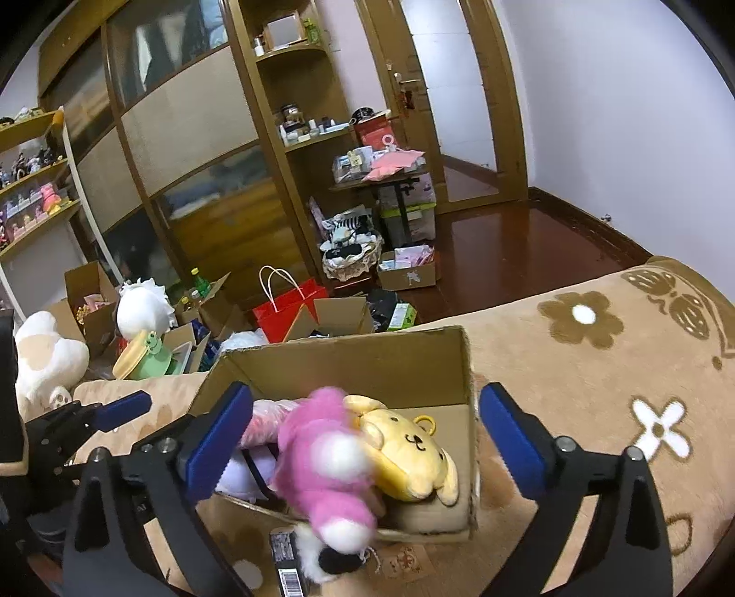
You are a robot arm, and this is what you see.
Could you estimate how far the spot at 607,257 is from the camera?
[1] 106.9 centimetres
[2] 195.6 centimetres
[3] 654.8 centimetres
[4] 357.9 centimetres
1
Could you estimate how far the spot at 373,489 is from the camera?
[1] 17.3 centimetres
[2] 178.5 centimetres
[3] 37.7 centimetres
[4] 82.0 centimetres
1
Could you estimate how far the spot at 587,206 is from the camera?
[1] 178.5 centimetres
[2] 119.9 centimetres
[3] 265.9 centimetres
2
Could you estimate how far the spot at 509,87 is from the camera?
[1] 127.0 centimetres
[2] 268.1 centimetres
1
